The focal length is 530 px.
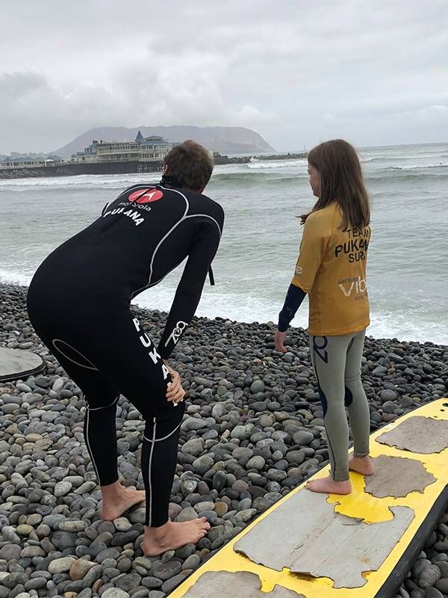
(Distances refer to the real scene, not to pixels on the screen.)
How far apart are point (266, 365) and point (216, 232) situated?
2971 mm

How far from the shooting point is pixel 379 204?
2298 cm

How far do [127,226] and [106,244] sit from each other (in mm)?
122

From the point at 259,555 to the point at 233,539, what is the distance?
18 centimetres

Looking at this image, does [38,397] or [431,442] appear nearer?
[431,442]

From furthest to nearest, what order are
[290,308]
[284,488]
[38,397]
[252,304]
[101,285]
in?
[252,304], [38,397], [284,488], [290,308], [101,285]

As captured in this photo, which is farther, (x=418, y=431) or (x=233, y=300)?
(x=233, y=300)

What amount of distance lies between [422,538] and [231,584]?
958mm

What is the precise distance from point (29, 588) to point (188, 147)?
217 centimetres

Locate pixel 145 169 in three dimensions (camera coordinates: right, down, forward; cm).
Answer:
(-1172, -1947, 7988)

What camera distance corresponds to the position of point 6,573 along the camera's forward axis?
2.53 metres

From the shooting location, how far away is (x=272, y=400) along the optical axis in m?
4.41

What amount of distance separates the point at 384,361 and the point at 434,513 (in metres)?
2.62

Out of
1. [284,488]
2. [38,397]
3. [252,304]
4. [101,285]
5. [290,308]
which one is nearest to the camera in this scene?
[101,285]

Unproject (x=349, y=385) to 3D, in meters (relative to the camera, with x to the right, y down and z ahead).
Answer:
(0.66, 0.45, 2.79)

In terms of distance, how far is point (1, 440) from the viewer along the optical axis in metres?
3.87

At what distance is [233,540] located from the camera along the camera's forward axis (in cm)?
259

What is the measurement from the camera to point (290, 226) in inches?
704

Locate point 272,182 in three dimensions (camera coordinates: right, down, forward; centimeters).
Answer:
(338, -814, 3728)

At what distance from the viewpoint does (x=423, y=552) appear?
2.63 meters

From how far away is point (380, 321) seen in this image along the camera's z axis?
7945 mm

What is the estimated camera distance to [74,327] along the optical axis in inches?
85.0

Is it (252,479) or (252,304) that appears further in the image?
(252,304)
